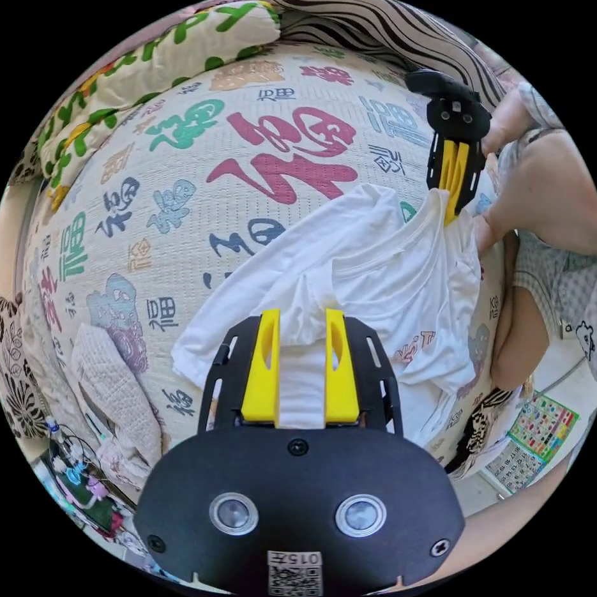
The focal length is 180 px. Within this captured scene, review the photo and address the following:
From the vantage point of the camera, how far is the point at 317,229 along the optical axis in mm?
213

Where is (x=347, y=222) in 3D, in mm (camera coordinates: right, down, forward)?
(63, -99, 216)

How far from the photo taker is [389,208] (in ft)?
0.698

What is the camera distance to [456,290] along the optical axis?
0.733 feet

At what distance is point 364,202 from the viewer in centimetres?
21.6

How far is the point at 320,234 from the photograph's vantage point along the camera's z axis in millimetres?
215

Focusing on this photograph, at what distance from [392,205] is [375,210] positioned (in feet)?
0.109

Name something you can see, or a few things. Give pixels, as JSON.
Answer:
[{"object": "bed cover", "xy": [186, 185]}, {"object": "white t-shirt", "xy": [377, 281]}, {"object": "pillows", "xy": [154, 64]}]

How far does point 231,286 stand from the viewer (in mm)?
211

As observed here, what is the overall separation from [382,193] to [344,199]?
0.203 feet

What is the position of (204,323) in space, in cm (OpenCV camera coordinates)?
(-12.0, 3.1, 21.0)

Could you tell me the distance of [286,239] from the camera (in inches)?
8.30

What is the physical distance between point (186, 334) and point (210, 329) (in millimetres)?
39

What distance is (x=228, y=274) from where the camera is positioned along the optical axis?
8.39 inches
